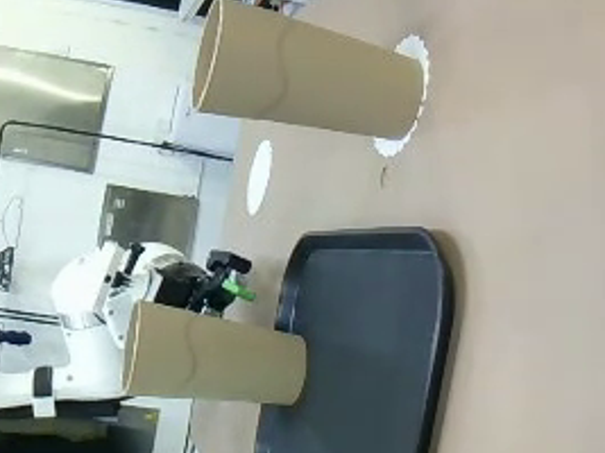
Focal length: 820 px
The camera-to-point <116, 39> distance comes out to 14.4 feet.
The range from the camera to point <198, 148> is 14.6 feet.
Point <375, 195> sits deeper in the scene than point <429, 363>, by 0.5 feet.
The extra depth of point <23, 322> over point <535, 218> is 12.0 feet.
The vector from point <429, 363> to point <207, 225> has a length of 13.1 feet.
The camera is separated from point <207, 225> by 14.6 feet.
